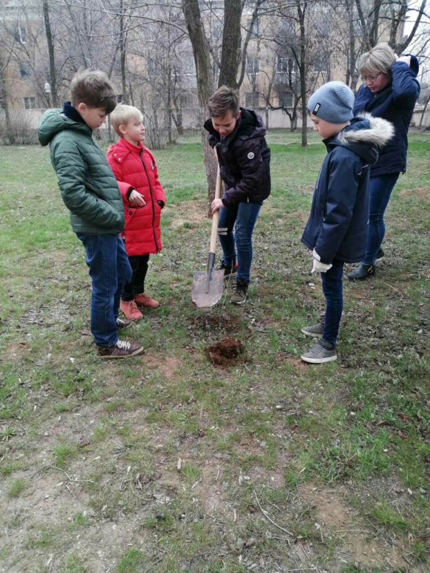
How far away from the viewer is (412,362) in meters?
3.23

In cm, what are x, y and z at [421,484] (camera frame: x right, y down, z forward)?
(109, 105, 222)

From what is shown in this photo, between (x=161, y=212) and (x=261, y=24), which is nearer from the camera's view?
(x=161, y=212)

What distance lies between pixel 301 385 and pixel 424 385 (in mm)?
859

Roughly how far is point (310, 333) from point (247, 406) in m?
1.08

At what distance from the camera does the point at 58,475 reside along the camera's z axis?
236 centimetres

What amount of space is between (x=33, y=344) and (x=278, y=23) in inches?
917

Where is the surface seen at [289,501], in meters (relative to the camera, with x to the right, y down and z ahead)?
(0.38, 1.11, 2.17)

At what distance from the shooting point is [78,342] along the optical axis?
11.9 ft

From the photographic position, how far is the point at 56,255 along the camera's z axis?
18.7ft

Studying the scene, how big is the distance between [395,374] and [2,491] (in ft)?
8.72

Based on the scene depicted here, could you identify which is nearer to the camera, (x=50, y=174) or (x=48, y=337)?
(x=48, y=337)

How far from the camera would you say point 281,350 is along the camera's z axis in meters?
3.47

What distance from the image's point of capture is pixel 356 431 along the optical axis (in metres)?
2.58

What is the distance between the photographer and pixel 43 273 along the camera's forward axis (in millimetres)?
5102

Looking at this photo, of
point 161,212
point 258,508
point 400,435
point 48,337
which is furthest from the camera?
point 161,212

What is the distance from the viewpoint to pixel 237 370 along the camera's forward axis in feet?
10.5

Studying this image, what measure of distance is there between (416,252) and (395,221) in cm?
152

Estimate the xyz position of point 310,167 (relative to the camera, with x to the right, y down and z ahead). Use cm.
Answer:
(300, -376, 1327)

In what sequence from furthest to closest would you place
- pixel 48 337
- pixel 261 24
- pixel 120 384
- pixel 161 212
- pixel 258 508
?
1. pixel 261 24
2. pixel 161 212
3. pixel 48 337
4. pixel 120 384
5. pixel 258 508

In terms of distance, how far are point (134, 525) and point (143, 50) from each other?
1105 inches

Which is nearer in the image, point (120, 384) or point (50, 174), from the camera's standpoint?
point (120, 384)

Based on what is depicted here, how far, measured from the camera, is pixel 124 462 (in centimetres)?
242
